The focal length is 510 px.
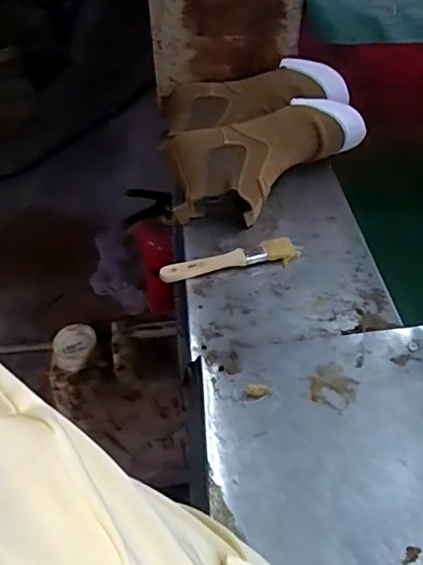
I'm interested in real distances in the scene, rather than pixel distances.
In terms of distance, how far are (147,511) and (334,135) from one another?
672 mm

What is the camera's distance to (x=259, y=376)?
1.635ft

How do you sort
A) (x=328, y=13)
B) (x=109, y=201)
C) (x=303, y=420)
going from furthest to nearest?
(x=109, y=201)
(x=328, y=13)
(x=303, y=420)

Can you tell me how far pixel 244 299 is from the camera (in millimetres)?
591

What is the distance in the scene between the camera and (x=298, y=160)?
73.8 centimetres

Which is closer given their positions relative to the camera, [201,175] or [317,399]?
[317,399]

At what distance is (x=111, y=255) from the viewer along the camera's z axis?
5.510 ft

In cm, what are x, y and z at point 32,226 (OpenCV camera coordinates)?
(-58.9, -18.6, 171.4)

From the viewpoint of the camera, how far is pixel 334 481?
0.419 m

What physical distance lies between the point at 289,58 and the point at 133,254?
976mm

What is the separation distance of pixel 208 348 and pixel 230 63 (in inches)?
20.87

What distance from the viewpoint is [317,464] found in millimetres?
430

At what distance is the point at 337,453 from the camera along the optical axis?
0.433 metres

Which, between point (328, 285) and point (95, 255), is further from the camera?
point (95, 255)

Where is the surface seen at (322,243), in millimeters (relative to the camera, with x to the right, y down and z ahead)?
(144, -51, 657)

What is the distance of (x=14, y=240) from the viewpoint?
5.483 ft

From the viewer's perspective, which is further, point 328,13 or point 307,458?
point 328,13

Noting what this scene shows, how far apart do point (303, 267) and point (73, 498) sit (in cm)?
52.0

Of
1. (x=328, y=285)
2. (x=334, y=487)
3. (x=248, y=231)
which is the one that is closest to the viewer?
(x=334, y=487)

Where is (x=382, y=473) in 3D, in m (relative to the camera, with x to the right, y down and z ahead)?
(0.138, 0.154, 0.418)

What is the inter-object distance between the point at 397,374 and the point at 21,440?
41.0 centimetres

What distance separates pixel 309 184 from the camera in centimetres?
75.4

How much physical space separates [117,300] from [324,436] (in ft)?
4.157
